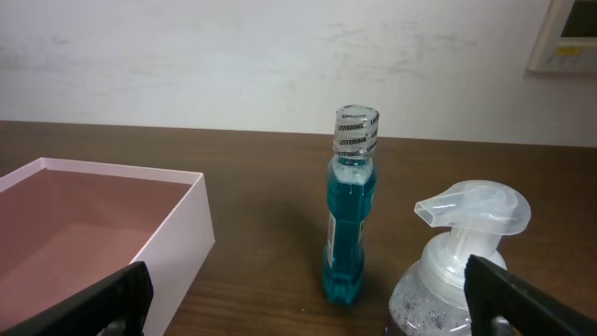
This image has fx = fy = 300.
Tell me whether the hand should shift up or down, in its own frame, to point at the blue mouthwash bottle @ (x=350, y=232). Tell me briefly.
The gripper should go down.
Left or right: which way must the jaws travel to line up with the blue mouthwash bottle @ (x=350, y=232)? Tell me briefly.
Right, as far as I can tell.
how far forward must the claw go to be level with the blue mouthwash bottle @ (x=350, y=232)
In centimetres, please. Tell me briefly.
12 centimeters or so.
